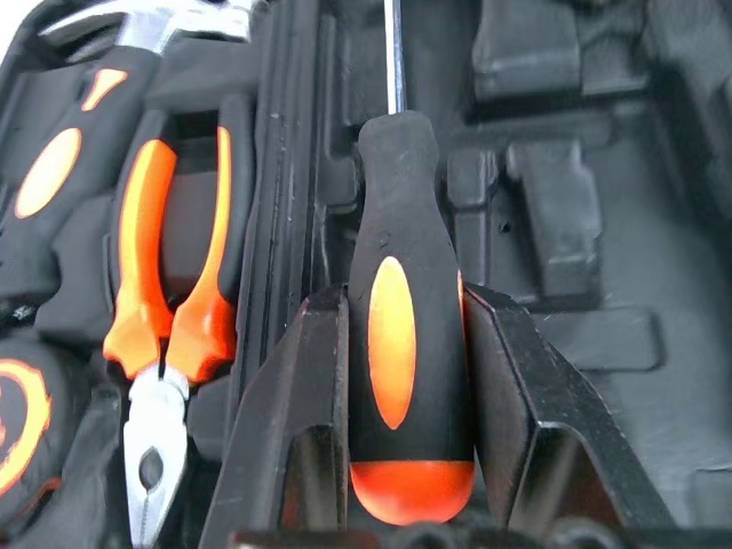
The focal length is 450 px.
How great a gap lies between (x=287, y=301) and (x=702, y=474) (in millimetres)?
119

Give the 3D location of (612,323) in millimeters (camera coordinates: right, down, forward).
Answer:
(72, 14, 130)

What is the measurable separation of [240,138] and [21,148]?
10.3 cm

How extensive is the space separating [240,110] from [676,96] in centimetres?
14.4

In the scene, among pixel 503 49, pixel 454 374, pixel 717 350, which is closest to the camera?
pixel 454 374

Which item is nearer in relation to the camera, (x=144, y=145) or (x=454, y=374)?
(x=454, y=374)

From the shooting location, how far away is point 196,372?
0.134m

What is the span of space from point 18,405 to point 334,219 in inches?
4.56

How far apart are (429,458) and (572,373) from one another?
2.5 cm

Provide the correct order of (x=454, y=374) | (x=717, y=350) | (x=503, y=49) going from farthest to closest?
(x=503, y=49) → (x=717, y=350) → (x=454, y=374)

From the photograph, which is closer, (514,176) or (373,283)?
(373,283)

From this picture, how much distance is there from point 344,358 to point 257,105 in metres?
0.124

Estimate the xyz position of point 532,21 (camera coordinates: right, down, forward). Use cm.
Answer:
(5.6, -8.6, 15.0)

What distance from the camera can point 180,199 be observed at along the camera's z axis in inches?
6.41

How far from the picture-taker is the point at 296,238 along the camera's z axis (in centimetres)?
13.8

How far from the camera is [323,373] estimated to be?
64mm

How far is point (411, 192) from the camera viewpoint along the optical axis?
91mm

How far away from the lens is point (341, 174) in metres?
0.148

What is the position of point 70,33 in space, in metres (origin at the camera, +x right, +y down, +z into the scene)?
(-0.133, -0.109, 0.199)

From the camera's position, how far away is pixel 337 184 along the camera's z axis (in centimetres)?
14.7

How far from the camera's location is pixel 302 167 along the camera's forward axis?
0.479 feet

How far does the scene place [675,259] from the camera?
131 mm

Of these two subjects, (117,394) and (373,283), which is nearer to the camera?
(373,283)
